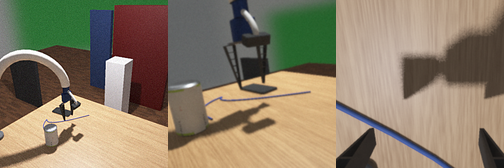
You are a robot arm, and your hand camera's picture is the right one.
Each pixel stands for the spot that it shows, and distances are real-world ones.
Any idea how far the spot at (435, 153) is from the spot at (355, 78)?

10.4 centimeters

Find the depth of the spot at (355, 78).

17.7 centimeters

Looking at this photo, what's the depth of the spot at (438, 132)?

18.6 centimeters

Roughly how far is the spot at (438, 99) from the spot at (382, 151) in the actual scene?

7.9 centimeters

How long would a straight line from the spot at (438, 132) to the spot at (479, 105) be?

4.7 centimeters

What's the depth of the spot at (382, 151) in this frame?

19.8 centimeters

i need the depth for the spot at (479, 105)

17.4 centimeters

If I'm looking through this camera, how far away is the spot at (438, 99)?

17.6 centimeters

